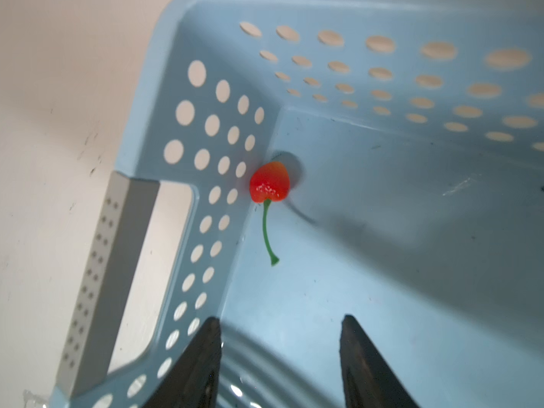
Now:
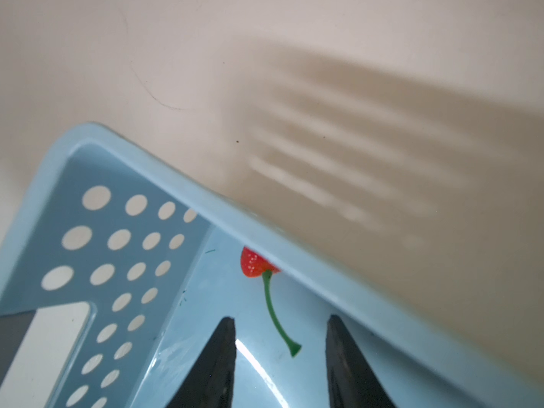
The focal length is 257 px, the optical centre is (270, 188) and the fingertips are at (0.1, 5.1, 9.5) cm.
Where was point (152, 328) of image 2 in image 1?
[235, 231]
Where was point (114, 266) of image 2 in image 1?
[209, 153]
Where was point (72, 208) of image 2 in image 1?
[181, 79]
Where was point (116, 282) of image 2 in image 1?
[211, 172]
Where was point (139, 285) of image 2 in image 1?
[225, 181]
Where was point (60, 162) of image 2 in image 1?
[172, 26]
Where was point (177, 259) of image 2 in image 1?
[249, 163]
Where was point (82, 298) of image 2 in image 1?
[189, 180]
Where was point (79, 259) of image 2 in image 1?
[187, 137]
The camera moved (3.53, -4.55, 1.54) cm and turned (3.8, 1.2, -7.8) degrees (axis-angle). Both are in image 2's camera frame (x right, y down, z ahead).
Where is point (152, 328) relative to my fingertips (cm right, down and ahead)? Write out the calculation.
Match in image 1: (235, 231)
Lens distortion: small
Without the rotation = (235, 231) rotated by (-3.8, -1.2, 7.8) degrees = (222, 243)
Disparity in y = 243 − 328 = -85 px
Pixels from centre = 243 − 188 = 55 px
Depth = (focal length × move down − pixels from centre × move ahead) / disparity = (257 × (-4.55) − 55 × 1.54) / (-85) = (-1169.35 − 84.7) / (-85) = -1254.05 / (-85) = 14.8 cm
Right of the camera ≈ -6.8 cm
Down from the camera ≈ 7.6 cm
From the fingertips = (right, down, depth) − fingertips = (-6.8, 7.6, 14.8) − (0.1, 5.1, 9.5) = (-6.9, 2.5, 5.3) cm
Between the fingers? no
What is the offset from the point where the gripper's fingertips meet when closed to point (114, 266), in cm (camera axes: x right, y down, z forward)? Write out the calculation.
Match in image 1: (209, 153)
Lens distortion: small
Without the rotation = (209, 153) rotated by (-3.8, -1.2, 7.8) degrees = (208, 162)
Disparity in y = 162 − 266 = -104 px
Pixels from centre = 162 − 188 = -26 px
Depth = (focal length × move down − pixels from centre × move ahead) / disparity = (257 × (-4.55) − (-26) × 1.54) / (-104) = (-1169.35 − (-40.04)) / (-104) = -1129.31 / (-104) = 10.9 cm
Right of the camera ≈ -6.6 cm
Down from the camera ≈ 3.1 cm
From the fingertips = (right, down, depth) − fingertips = (-6.6, 3.1, 10.9) − (0.1, 5.1, 9.5) = (-6.7, -2.0, 1.4) cm
Between the fingers? no
